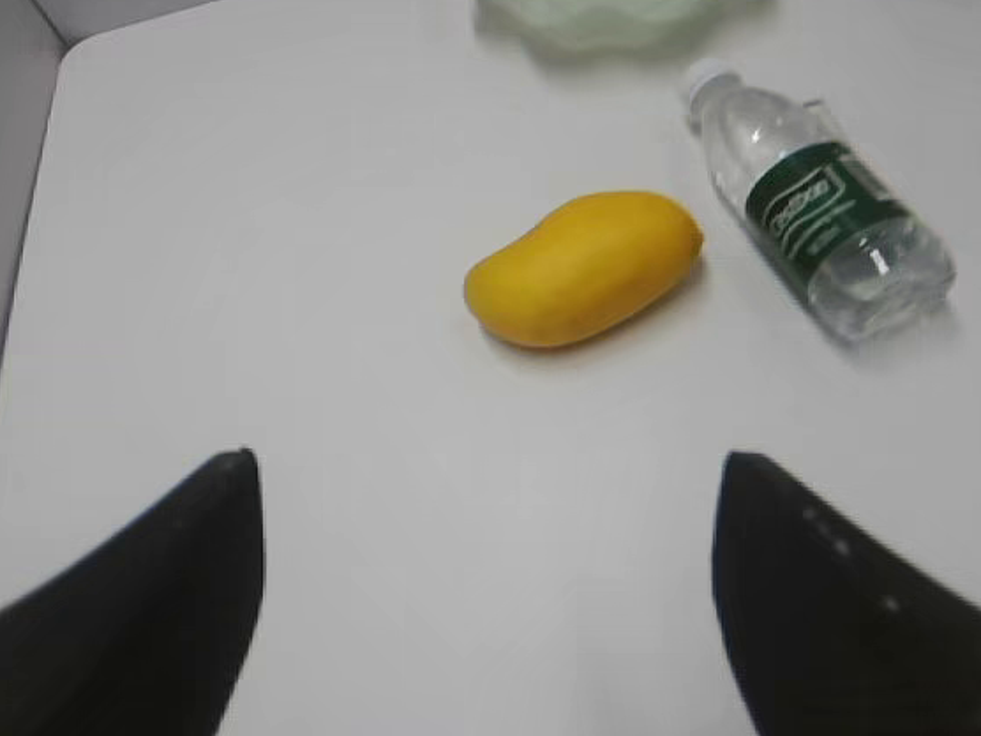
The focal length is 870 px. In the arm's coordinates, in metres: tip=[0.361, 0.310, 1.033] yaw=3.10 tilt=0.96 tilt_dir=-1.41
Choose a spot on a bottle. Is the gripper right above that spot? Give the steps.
Bottle: at (861, 260)
Going straight down, the gripper lands at: (661, 733)
Offset right in the picture ~ 0.109 m
Offset up in the picture ~ 0.176 m
Picture right, in the arm's axes = (cos(yaw), sin(yaw)) = (cos(3.10), sin(3.10)) = (-0.999, 0.042)
Picture up, in the arm's axes = (-sin(yaw), cos(yaw)) = (-0.042, -0.999)
Move = offset right * picture right + offset up * picture up = 0.109 * (-0.999, 0.042) + 0.176 * (-0.042, -0.999) = (-0.116, -0.171) m
Goal = tip + move = (0.361, 0.310) + (-0.116, -0.171) = (0.245, 0.139) m
Distance to move = sqrt((-0.116)**2 + (-0.171)**2) = 0.207 m
Lined up (within 0.02 m)? 0.207 >= 0.02, so no
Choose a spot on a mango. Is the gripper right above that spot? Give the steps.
Mango: at (607, 251)
Going straight down, the gripper lands at: (661, 733)
Offset right in the picture ~ 0.003 m
Offset up in the picture ~ 0.196 m
Picture right, in the arm's axes = (cos(yaw), sin(yaw)) = (cos(3.10), sin(3.10)) = (-0.999, 0.042)
Picture up, in the arm's axes = (-sin(yaw), cos(yaw)) = (-0.042, -0.999)
Move = offset right * picture right + offset up * picture up = 0.003 * (-0.999, 0.042) + 0.196 * (-0.042, -0.999) = (-0.011, -0.196) m
Goal = tip + move = (0.361, 0.310) + (-0.011, -0.196) = (0.350, 0.114) m
Distance to move = sqrt((-0.011)**2 + (-0.196)**2) = 0.196 m
Lined up (within 0.02 m)? 0.196 >= 0.02, so no
